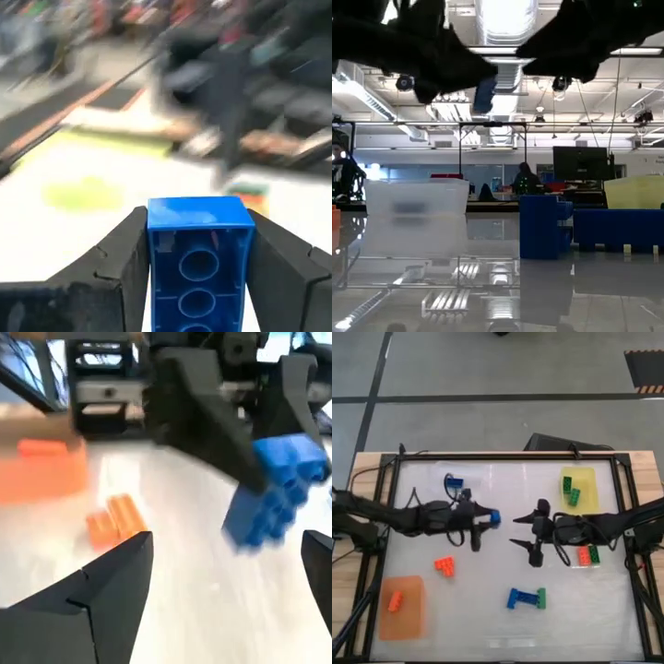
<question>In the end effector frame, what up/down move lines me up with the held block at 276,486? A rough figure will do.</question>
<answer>up: 12 millimetres</answer>
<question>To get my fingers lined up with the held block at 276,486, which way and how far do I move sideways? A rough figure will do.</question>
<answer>right: 21 millimetres</answer>
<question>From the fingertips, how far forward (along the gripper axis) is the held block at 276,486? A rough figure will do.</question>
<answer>32 millimetres</answer>
